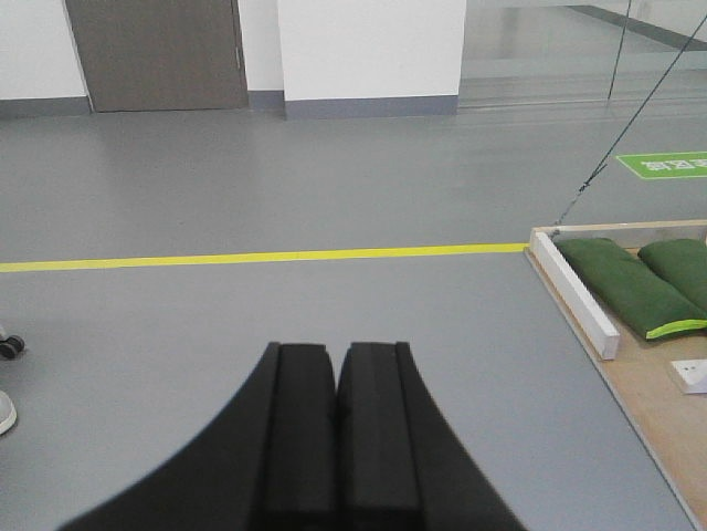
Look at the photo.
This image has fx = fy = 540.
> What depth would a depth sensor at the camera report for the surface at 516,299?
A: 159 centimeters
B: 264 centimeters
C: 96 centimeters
A
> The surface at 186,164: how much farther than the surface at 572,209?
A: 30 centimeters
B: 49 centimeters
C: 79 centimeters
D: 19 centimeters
B
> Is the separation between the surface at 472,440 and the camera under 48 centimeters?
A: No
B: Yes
A
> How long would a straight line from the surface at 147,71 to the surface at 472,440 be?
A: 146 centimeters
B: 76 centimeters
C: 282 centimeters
C
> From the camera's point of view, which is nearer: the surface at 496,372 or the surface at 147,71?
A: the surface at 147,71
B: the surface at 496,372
B
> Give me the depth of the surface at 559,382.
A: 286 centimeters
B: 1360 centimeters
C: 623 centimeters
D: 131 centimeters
D
